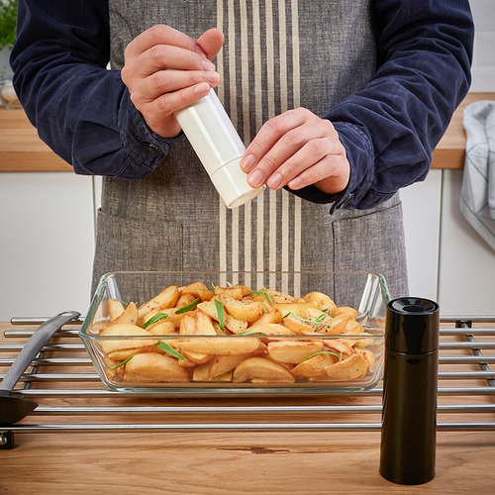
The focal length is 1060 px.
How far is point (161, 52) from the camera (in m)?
1.08
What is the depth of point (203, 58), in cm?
109.2
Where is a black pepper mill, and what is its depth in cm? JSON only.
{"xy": [410, 392], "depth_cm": 92.3}
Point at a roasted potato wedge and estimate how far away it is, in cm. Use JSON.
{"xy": [154, 369], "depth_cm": 101.5}
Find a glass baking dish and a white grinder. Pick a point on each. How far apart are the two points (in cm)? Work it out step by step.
Glass baking dish: pixel (237, 331), depth ~ 104.8 cm
White grinder: pixel (218, 148), depth ~ 105.4 cm
Gap across the image ~ 18.1 cm
Depth gap = 105.4 - 104.8 = 0.6 cm
Total distance = sqrt(gap across the image**2 + depth gap**2) = sqrt(18.1**2 + 0.6**2) = 18.1 cm
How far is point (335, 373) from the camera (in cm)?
102.1
